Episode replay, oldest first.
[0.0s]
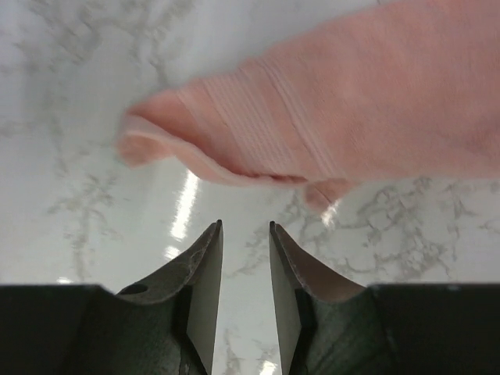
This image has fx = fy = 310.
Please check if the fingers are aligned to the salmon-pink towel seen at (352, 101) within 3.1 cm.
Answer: No.
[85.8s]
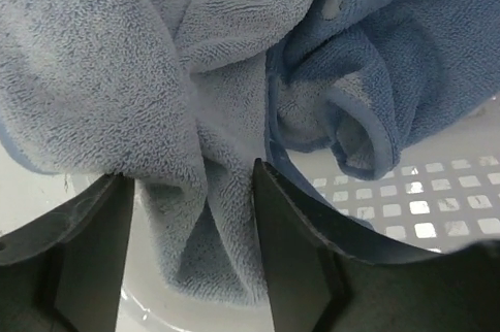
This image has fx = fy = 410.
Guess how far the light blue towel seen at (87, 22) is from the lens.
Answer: Roughly 13.4 cm from the viewpoint.
